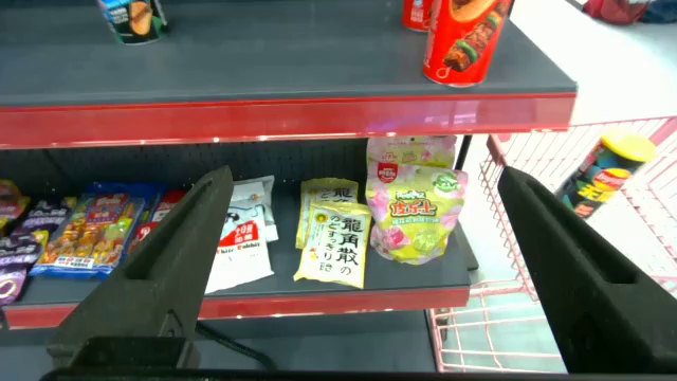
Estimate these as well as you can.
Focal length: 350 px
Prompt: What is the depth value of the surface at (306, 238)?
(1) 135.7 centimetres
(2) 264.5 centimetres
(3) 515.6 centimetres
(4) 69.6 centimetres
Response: (4)

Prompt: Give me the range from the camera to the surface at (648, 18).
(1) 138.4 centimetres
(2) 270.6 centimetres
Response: (2)

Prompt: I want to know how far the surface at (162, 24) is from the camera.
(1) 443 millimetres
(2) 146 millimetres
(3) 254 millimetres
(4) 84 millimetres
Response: (1)

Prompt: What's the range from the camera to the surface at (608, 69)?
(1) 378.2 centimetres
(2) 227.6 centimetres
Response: (2)

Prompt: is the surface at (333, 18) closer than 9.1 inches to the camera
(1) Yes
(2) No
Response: (2)

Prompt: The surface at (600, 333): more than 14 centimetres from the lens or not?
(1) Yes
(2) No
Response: (2)

